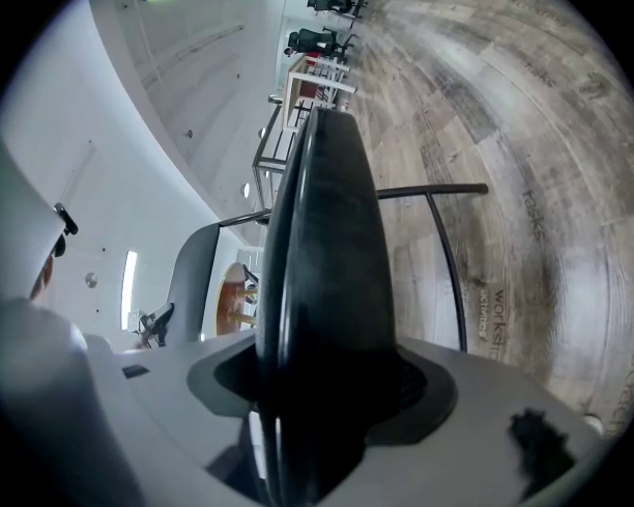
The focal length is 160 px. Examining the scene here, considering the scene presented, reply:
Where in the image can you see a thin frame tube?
[448, 255]

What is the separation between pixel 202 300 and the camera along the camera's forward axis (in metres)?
0.371

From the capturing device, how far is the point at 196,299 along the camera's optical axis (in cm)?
37.4

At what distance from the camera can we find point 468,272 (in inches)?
11.27

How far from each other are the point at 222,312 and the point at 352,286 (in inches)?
31.38

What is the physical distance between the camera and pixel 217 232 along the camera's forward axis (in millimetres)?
424

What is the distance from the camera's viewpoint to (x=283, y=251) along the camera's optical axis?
8.7cm

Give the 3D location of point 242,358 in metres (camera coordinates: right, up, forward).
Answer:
(-0.041, -0.058, 0.073)

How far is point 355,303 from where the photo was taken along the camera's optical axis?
81mm

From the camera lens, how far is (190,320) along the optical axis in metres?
0.353

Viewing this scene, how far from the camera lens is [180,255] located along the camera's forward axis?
434 millimetres

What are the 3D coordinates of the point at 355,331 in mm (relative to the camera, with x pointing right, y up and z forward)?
(20, -41, 77)

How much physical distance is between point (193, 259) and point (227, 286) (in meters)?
0.340

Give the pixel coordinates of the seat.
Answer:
[324, 225]
